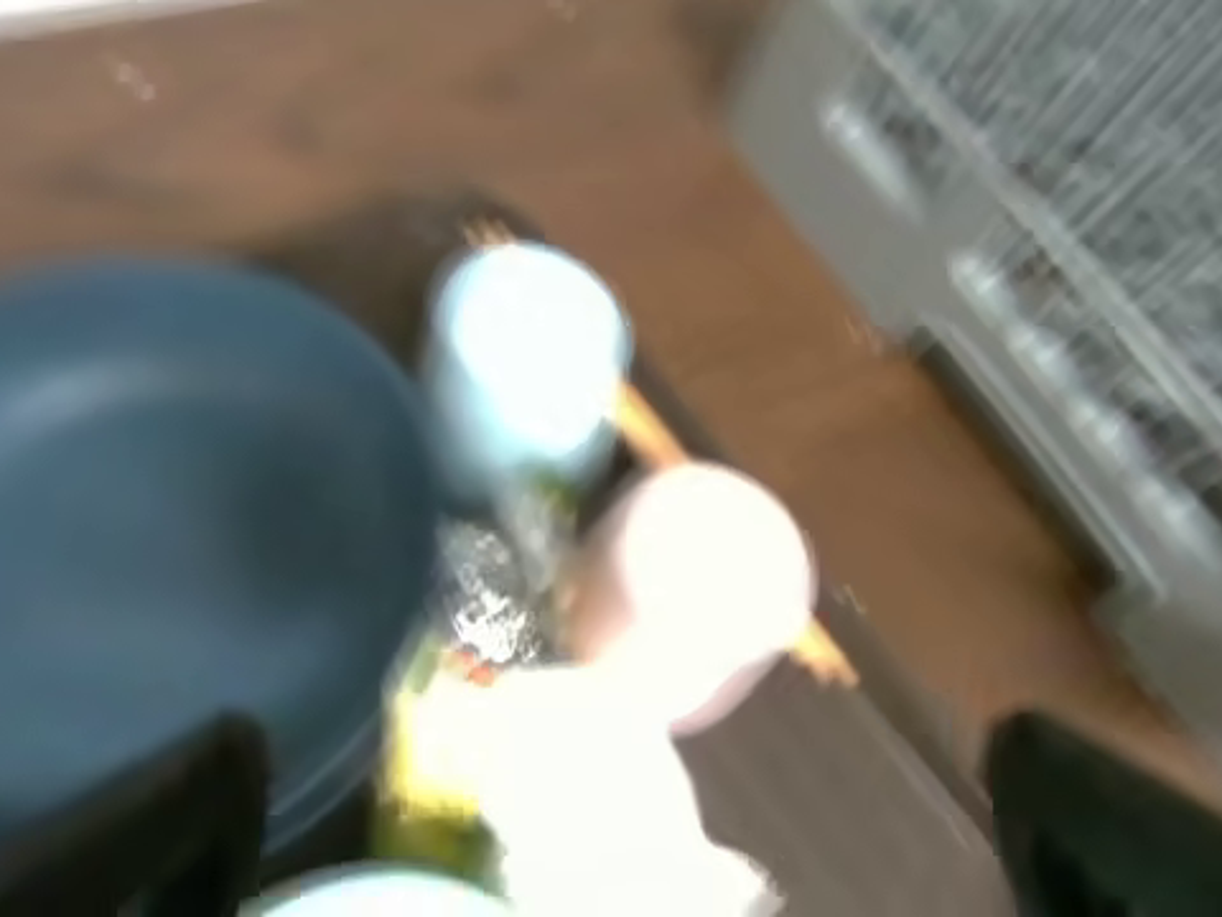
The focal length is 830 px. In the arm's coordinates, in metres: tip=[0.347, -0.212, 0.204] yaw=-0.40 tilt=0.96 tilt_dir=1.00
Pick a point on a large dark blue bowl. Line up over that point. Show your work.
Large dark blue bowl: at (126, 505)
Where the gripper would land: (487, 837)
Gap right in the picture ≈ -0.136 m
Gap up in the picture ≈ 0.108 m
Picture right, in the arm's axes = (cos(yaw), sin(yaw)) = (cos(-0.40), sin(-0.40)) = (0.921, -0.389)
Picture up, in the arm's axes = (-sin(yaw), cos(yaw)) = (0.389, 0.921)
Move = gap right × picture right + gap up × picture up = -0.136 × (0.921, -0.389) + 0.108 × (0.389, 0.921) = (-0.083, 0.152) m
Goal = tip + move = (0.347, -0.212) + (-0.083, 0.152) = (0.264, -0.060) m
Length of the move = √((-0.083)² + 0.152²) = 0.173 m
Lined up already (within 0.02 m)? 0.173 ≥ 0.02, so no
